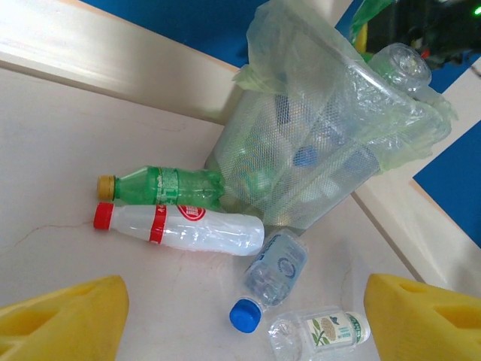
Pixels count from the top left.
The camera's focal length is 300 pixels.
Is the white red-capped bottle at pixel <184, 227> left or right of the robot hand?
=> left
how far left right up down to get on the blue cap at pixel <246, 315>
[millimeters]
=> right: 3 millimeters, down: 188 millimeters
What forward distance along the tool axis separates the fingertips from the red cap at pixel <104, 210>, in millimeters?
=> 206 millimeters
How far forward of the tool tip is the blue cap at pixel <246, 315>, along the tool axis, in millimeters?
=> 147 millimeters
Is the green bottle at pixel <152, 184> left or right of the gripper, and by how much, in millimeters?
=> left: 110 millimeters
